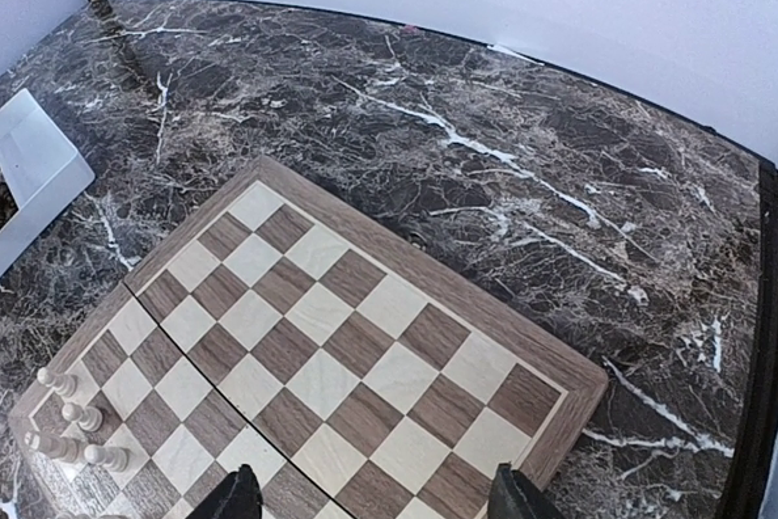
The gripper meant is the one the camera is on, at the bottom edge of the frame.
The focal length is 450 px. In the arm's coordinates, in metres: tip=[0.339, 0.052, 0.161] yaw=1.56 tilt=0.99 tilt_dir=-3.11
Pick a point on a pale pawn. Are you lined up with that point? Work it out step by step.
Pale pawn: pixel (87, 416)
Spot straight below the gripper: (393, 503)
Offset right in the image ≈ -0.187 m
Offset up in the image ≈ 0.036 m
Image right, in the arm's axes = (cos(yaw), sin(yaw)) = (cos(1.56), sin(1.56)) = (0.011, 1.000)
Image up, in the arm's axes = (-sin(yaw), cos(yaw)) = (-1.000, 0.011)
Move = offset right · image right + offset up · image up = -0.187 · (0.011, 1.000) + 0.036 · (-1.000, 0.011) = (-0.038, -0.187) m
New position = tip + move = (0.339, 0.052) + (-0.038, -0.187) = (0.301, -0.135) m
Length of the move = √((-0.038)² + (-0.187)²) = 0.191 m
Lined up (within 0.02 m)? 0.191 ≥ 0.02, so no
